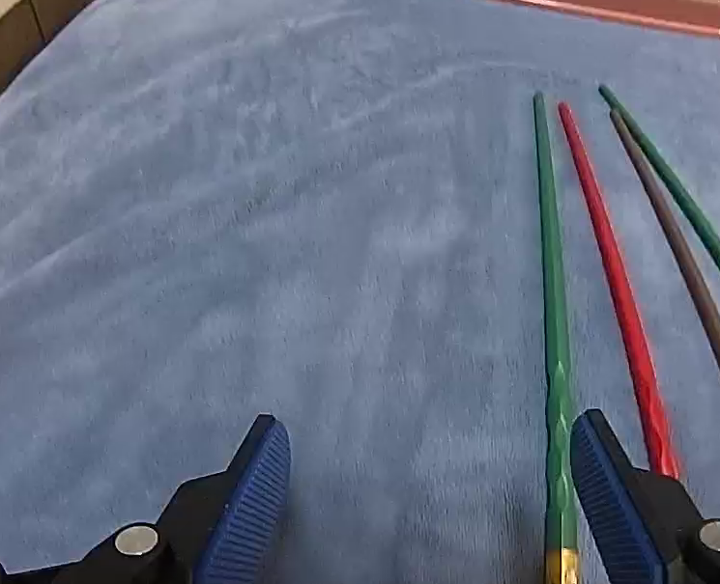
The distance from the camera to the blue cloth at [232, 219] is 8.6in.
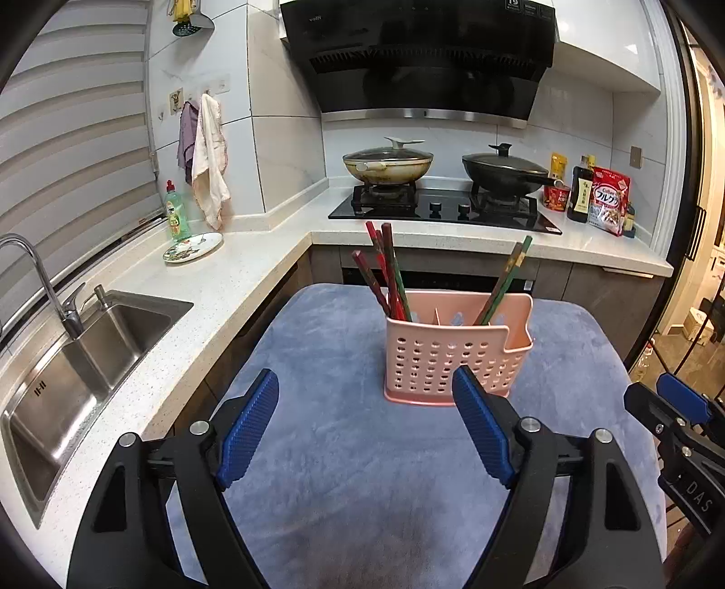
The distance from the camera to the hob at [444, 209] is 34.8in.
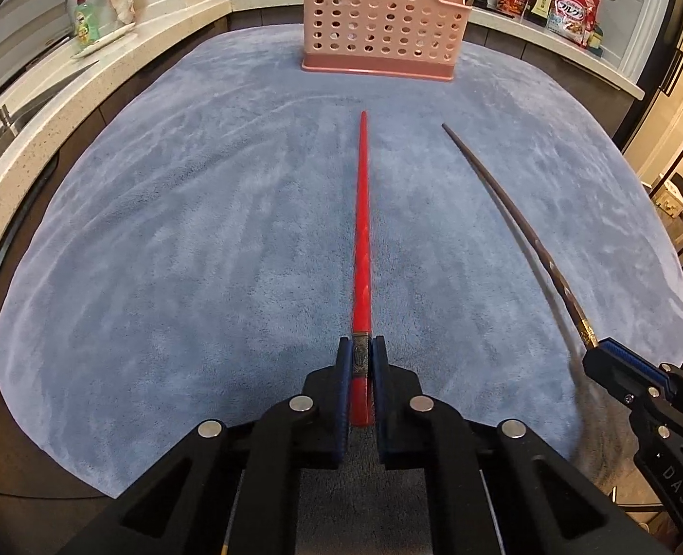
The distance from the camera to the brown chopstick at [548, 260] is 6.1in.
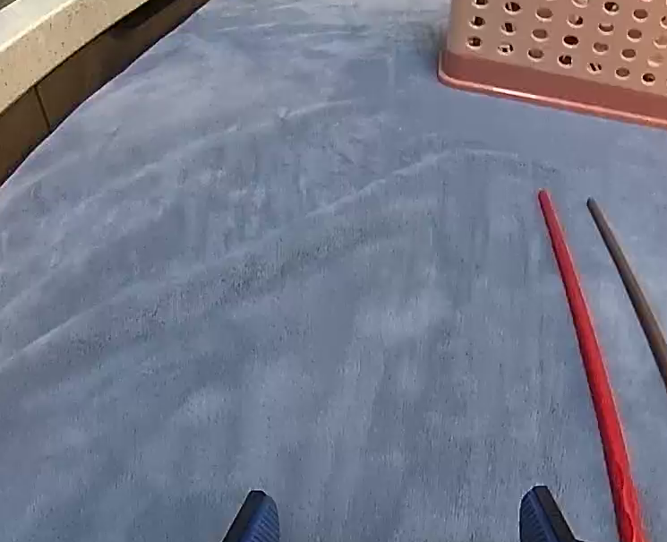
The distance from the camera to the red chopstick at [592, 344] is 7.4in.
